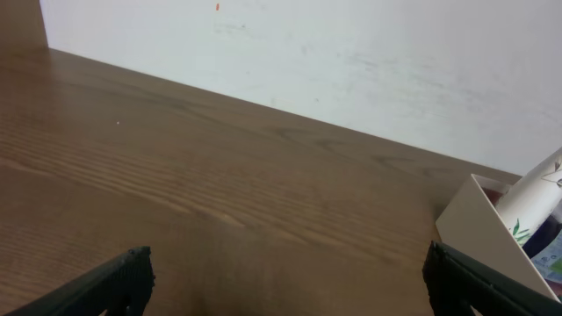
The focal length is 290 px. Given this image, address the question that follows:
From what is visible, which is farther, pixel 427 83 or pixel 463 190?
pixel 427 83

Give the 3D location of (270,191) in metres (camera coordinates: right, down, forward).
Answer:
(-0.019, 0.046, 0.390)

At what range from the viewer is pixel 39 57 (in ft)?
1.858

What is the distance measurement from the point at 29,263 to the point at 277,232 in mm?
227

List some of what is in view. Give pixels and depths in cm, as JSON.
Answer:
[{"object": "white wall", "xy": [351, 61], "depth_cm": 55.5}, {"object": "white tube", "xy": [536, 201], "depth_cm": 27.7}]

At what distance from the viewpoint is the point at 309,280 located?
28.8 cm

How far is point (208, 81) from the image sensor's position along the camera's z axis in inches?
24.00

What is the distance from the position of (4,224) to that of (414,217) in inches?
18.77

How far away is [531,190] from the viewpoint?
28.0 centimetres

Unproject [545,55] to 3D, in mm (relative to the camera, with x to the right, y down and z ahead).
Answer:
(473, -186, 512)

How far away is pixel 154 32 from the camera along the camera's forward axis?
1.861 ft

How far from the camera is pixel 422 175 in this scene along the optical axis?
532 millimetres

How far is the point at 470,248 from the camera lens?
1.088 ft

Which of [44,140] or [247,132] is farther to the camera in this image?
[247,132]

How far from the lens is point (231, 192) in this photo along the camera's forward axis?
14.58 inches

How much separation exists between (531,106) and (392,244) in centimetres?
45.7

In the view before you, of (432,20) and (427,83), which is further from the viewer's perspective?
(427,83)

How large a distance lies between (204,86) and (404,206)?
18.18 inches
